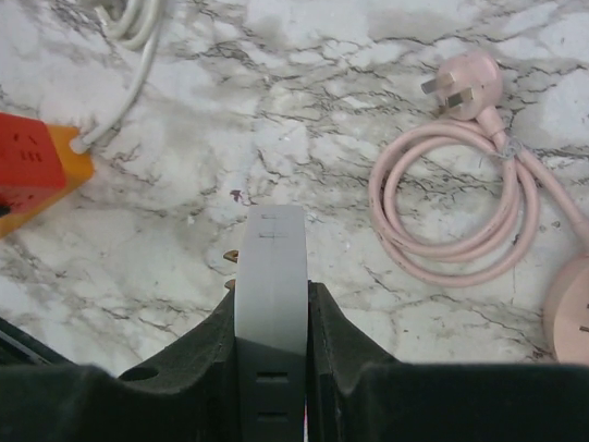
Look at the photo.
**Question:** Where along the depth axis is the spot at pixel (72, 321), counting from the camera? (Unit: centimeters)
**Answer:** Close to 39.6 cm.

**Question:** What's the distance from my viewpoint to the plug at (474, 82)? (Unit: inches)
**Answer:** Roughly 9.6 in.

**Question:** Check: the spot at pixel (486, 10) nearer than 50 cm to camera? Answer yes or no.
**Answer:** yes

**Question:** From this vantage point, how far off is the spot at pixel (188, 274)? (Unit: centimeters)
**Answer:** About 34.5 cm.

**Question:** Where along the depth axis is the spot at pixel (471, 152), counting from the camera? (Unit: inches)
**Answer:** Looks like 10.4 in.

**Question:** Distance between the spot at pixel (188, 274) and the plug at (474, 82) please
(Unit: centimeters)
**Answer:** Roughly 24.7 cm.

